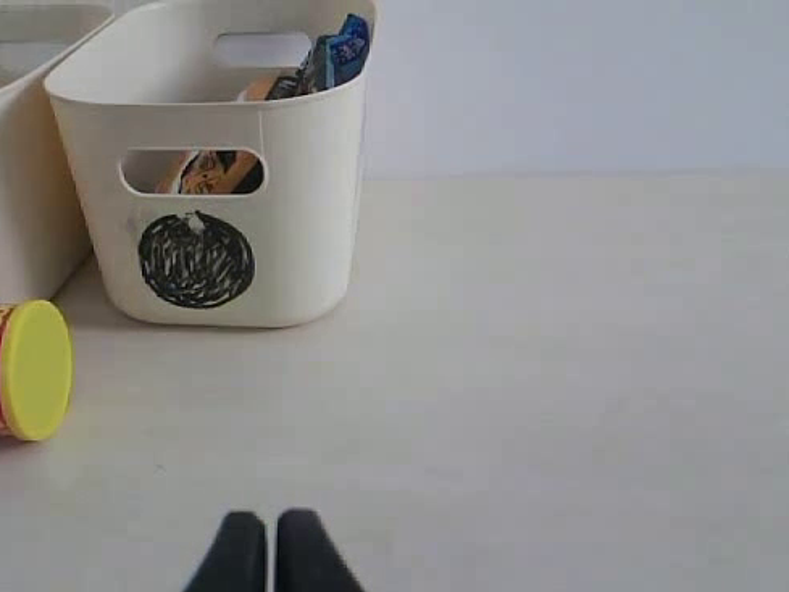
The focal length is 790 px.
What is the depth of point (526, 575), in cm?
32.7
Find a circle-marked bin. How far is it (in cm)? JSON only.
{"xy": [147, 87], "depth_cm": 59.4}
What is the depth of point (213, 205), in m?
0.434
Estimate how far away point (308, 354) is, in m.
0.464
